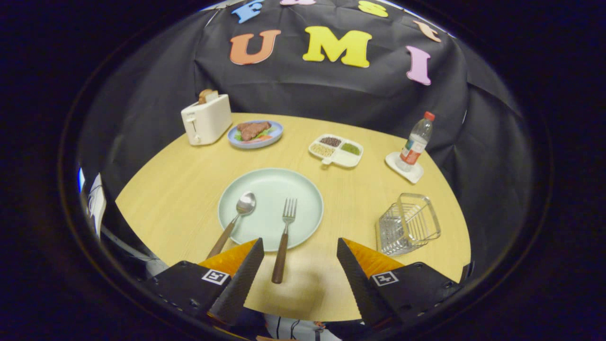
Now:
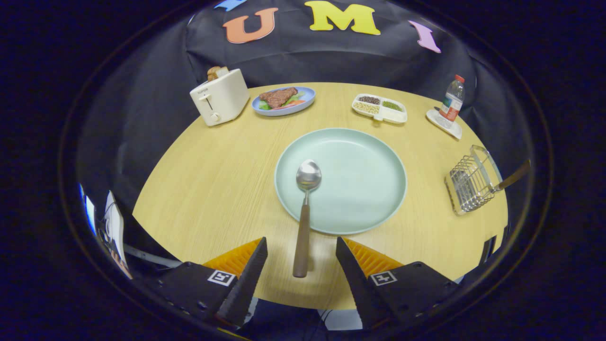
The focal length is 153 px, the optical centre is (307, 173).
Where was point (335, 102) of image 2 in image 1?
[299, 140]
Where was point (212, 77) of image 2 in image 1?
[202, 101]
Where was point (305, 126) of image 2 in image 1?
[262, 162]
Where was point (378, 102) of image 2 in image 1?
[338, 144]
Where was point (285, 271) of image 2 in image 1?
hidden
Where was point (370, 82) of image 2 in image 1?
[346, 120]
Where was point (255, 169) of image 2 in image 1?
[212, 192]
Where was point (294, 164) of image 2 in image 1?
[239, 193]
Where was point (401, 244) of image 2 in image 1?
[305, 271]
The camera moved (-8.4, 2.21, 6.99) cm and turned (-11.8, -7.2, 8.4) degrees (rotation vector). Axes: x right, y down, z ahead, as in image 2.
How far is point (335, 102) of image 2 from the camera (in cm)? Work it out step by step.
In image 1: (299, 140)
Lens distortion: too large to triangulate
Depth ≈ 44.5 cm
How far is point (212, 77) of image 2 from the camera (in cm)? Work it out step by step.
In image 1: (202, 101)
Lens distortion: too large to triangulate
Depth ≈ 32.7 cm
